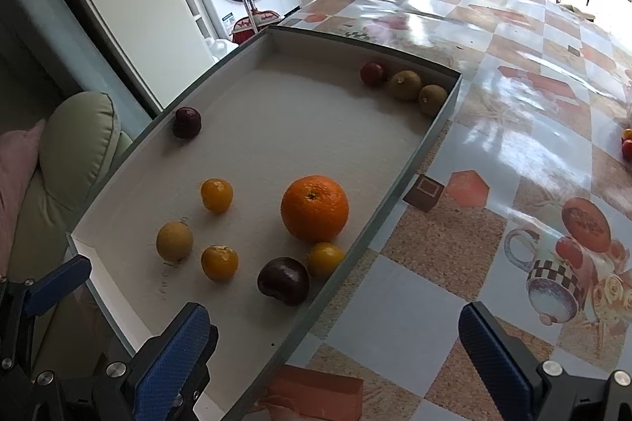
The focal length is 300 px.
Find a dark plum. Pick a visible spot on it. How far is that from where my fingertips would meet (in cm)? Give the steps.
Where the fingertips would meet: at (335, 303), depth ≈ 12.9 cm
Dark plum: at (284, 280), depth ≈ 15.4 cm
Ahead = object depth - fingertip depth = 15.4 - 12.9 = 2.5 cm
Right of the fingertips ≈ -2.7 cm
Down from the fingertips ≈ -0.5 cm
Total distance = √(ahead² + right² + down²) = √(2.5² + (-2.7)² + (-0.5)²) = 3.7 cm
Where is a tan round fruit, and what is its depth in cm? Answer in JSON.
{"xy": [175, 241], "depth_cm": 17.3}
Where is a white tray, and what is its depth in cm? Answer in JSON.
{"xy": [254, 355], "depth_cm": 15.8}
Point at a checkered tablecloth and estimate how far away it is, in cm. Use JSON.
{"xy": [510, 191], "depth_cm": 18.6}
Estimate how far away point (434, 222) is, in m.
0.185
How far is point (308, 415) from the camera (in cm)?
14.2
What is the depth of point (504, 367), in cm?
6.6
